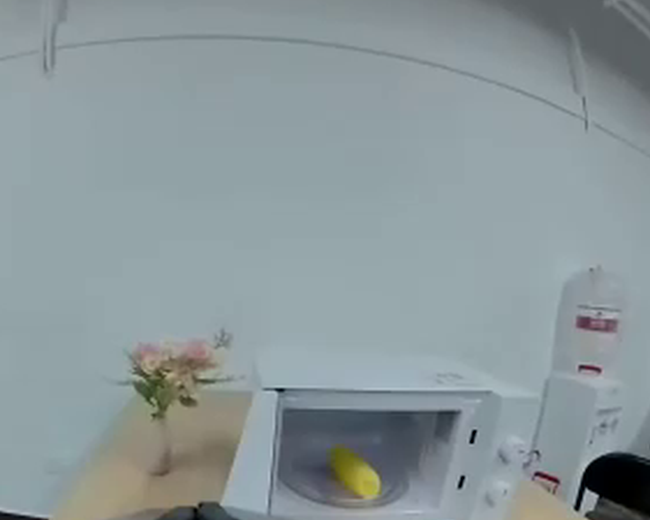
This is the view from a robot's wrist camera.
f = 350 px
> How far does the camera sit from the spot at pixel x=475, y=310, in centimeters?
154.4 cm.
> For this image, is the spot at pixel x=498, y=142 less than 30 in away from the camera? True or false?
False.
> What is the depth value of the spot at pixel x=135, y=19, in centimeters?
120.1 cm.
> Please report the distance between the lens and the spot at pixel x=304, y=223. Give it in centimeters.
132.1 cm.
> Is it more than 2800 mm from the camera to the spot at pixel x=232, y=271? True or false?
False.
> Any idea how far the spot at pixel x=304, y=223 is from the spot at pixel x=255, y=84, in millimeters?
572 mm.
